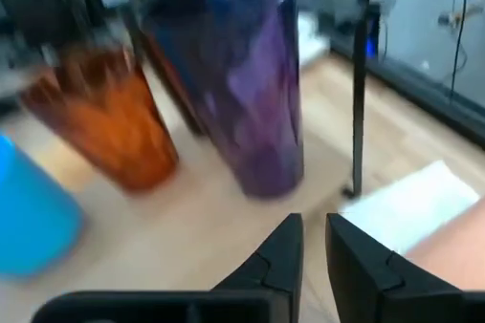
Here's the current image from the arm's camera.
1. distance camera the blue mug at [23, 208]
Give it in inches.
around 8.9 inches
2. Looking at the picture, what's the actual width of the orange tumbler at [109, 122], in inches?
around 3.0 inches
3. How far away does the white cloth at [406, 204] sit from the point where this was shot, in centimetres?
around 29.6 centimetres
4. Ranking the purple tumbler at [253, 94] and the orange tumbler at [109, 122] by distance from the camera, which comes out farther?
the orange tumbler
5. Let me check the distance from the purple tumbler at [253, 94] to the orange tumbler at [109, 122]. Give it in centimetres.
around 12.4 centimetres
